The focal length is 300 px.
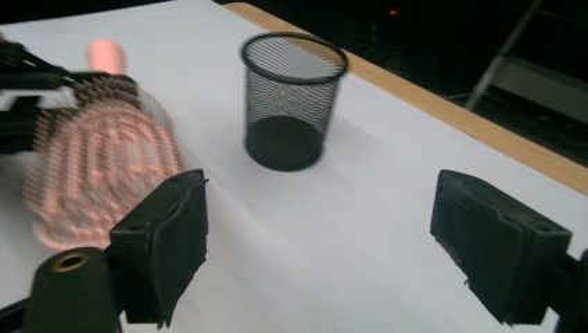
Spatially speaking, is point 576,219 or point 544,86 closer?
point 576,219

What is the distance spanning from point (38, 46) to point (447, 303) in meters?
0.539

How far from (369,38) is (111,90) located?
175.5 centimetres

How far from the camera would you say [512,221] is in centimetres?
6.5

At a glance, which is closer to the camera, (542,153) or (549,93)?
(542,153)

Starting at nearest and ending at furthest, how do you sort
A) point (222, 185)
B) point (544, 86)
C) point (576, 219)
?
1. point (222, 185)
2. point (576, 219)
3. point (544, 86)

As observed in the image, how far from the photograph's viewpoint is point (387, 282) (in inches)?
8.72

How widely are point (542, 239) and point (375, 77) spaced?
1.513ft

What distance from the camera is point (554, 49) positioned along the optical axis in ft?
4.175

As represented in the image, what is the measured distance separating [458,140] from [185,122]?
0.316 m

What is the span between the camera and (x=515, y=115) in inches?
68.96

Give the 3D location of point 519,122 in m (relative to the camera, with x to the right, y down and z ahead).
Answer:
(1.285, -0.248, 1.701)

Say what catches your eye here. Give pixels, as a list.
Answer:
- mesh cup [291, 100]
- blurred hairbrush [97, 163]

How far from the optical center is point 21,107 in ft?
0.690

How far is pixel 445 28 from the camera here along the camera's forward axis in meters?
1.425

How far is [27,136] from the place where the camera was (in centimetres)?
20.3

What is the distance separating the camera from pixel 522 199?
30.1 cm

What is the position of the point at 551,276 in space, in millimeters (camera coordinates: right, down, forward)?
(54, 23, 63)
